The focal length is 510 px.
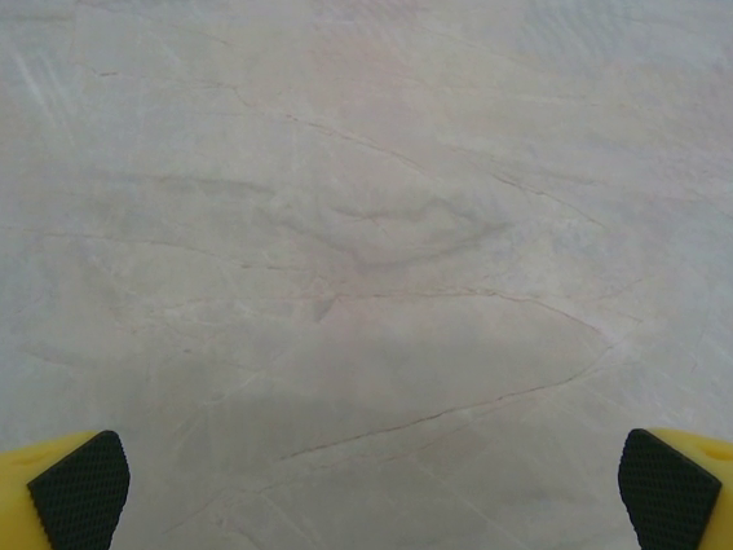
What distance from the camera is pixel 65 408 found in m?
0.152

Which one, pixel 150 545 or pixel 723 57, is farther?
pixel 723 57

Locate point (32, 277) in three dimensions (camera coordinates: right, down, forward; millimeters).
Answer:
(-118, 1, 178)

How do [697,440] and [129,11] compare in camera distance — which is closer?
[697,440]

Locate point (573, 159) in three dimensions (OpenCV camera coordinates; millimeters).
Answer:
(97, -54, 235)

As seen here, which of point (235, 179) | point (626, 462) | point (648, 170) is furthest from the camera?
point (648, 170)

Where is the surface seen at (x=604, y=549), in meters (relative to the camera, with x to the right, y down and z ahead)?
(0.065, 0.075, 0.139)

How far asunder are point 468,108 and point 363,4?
11.4 cm

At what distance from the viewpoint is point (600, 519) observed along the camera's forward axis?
0.470 ft

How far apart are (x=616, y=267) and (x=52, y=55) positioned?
0.289 metres

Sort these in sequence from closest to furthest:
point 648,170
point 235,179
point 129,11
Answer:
point 235,179
point 648,170
point 129,11

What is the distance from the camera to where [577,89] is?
27.0 centimetres

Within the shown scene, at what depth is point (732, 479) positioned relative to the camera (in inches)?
2.71

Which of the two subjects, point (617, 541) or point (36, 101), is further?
point (36, 101)

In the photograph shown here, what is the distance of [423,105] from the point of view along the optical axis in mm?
253

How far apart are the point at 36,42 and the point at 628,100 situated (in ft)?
1.035

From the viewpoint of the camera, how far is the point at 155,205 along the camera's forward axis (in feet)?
0.663

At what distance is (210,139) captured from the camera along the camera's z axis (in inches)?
8.95

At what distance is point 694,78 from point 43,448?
0.342 meters

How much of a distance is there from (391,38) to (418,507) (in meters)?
0.249

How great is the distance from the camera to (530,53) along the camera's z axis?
28.8 cm

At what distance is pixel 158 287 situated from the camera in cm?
17.9

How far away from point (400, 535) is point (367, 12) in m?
0.285
